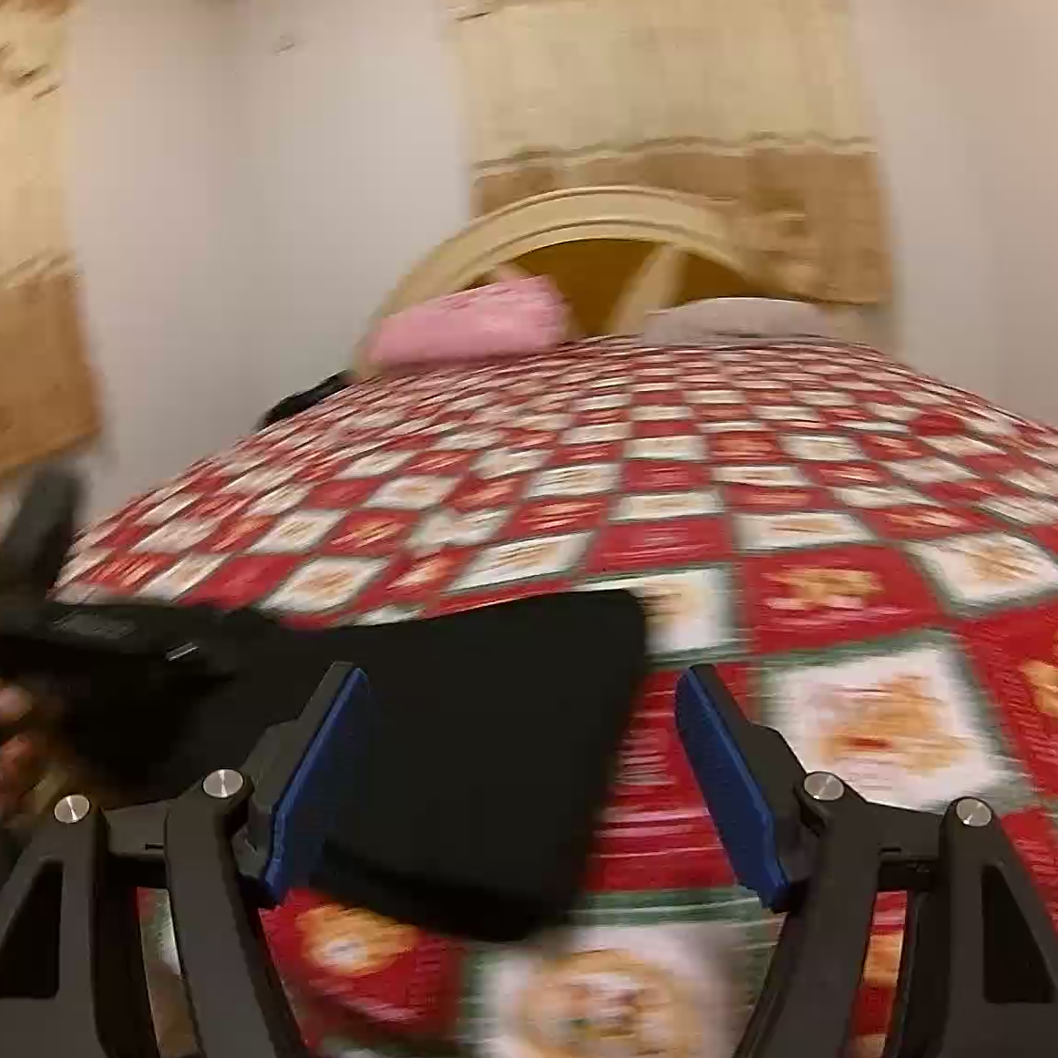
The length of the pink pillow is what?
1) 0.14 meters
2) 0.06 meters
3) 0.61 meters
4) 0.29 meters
3
